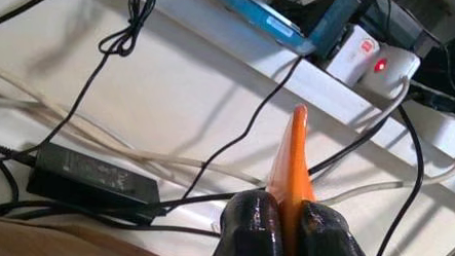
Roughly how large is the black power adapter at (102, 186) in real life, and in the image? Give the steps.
Actual span ≈ 12.7 cm
Edges: (34, 166), (155, 202)
Span in pixels = √((155 - 34)² + (202 - 166)²) = 126 px
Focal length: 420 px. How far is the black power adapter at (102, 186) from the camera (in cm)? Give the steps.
Depth = focal length · actual span / span in pixels = 420 · 12.7 / 126 = 42.3 cm
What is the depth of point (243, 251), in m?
0.071
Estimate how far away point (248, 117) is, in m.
0.497
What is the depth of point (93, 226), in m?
0.415
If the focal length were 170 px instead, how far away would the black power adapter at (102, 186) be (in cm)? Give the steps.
Depth = focal length · actual span / span in pixels = 170 · 12.7 / 126 = 17.1 cm
